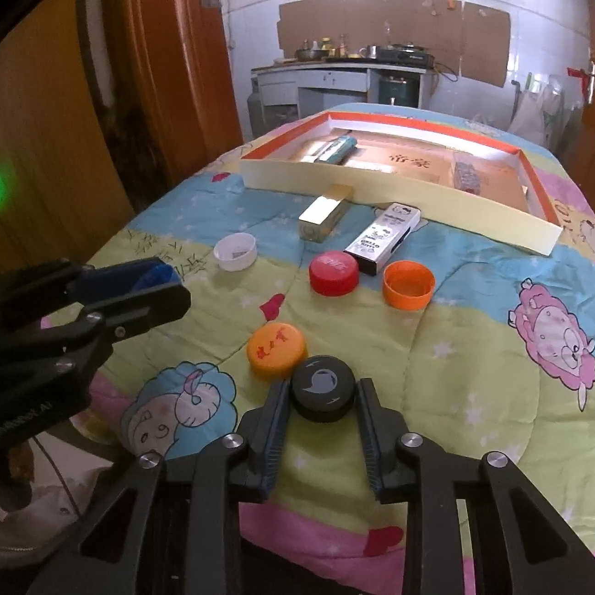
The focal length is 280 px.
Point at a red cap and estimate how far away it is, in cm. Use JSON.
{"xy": [333, 273], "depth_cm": 16.2}
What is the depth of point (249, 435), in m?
0.084
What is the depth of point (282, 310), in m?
0.163
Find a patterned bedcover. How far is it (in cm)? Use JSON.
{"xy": [490, 366], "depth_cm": 13.0}
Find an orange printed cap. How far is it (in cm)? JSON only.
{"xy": [276, 350], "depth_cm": 13.2}
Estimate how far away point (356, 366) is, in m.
0.137
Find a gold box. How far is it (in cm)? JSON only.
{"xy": [326, 212], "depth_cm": 19.7}
